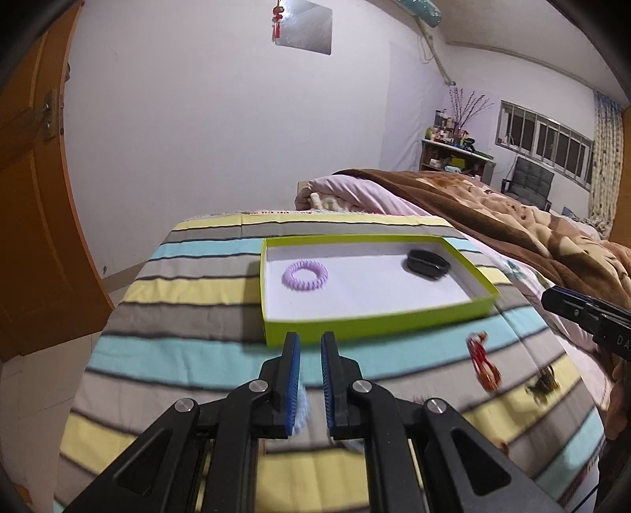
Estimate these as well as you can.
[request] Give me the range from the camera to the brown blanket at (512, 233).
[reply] 0.575m, roughly.
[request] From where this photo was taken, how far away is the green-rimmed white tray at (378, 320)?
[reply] The green-rimmed white tray at (378, 320) sits about 0.208m away.
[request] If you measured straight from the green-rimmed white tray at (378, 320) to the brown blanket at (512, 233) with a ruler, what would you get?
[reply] Roughly 0.713m.
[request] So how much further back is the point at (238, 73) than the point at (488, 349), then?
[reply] Approximately 0.653m.
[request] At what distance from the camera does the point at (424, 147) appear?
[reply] Close to 2.089m.
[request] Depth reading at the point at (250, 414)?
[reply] The depth is 0.063m.
